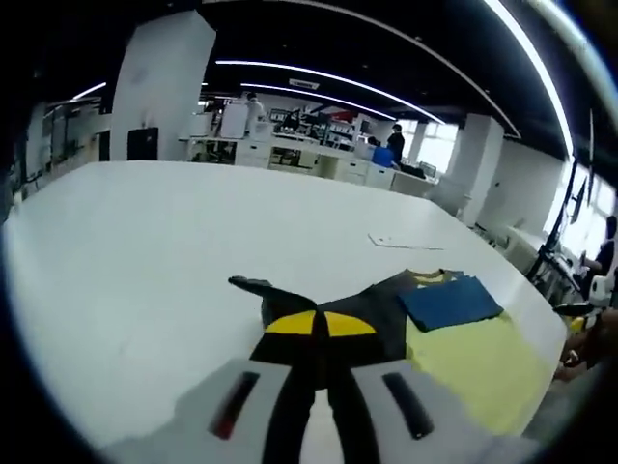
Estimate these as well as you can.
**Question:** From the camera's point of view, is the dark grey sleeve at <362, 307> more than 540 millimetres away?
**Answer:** No

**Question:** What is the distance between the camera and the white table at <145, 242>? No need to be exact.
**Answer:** 296 millimetres

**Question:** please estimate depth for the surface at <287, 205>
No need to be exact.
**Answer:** 605 millimetres

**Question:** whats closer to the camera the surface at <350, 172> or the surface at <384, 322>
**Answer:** The surface at <384, 322>

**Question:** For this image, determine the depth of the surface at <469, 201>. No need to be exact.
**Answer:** 3421 millimetres

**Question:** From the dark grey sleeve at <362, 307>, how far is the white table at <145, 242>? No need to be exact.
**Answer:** 425 millimetres

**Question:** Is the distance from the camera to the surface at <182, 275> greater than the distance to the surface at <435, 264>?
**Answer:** No

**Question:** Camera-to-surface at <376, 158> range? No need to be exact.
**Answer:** 2640 millimetres

